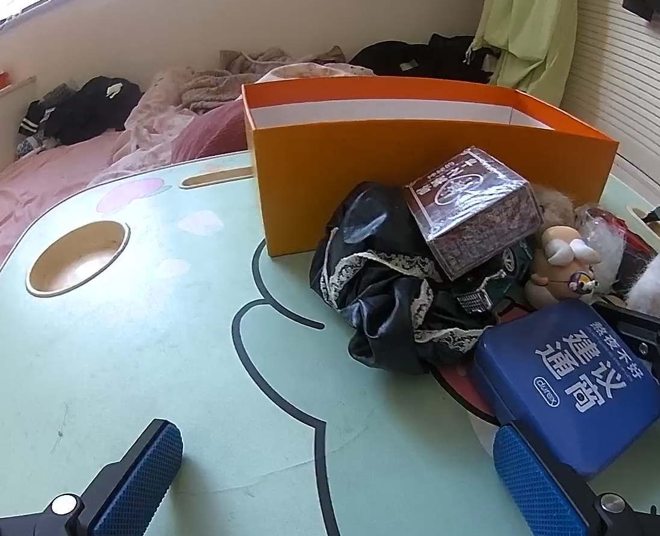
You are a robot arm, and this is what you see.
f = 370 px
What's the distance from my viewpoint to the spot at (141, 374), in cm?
In this image, the depth of the spot at (141, 374) is roughly 12.9 centimeters.
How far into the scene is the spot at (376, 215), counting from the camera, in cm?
The camera sees the spot at (376, 215) at a depth of 12.9 centimeters.
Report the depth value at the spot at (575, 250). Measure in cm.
The depth of the spot at (575, 250) is 13.0 centimeters.
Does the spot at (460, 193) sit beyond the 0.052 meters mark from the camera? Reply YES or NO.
YES
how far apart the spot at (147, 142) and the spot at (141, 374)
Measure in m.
The segment joining the spot at (147, 142) and the spot at (141, 374) has a length of 0.777 meters.
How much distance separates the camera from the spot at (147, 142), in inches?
The distance between the lens and the spot at (147, 142) is 29.2 inches.
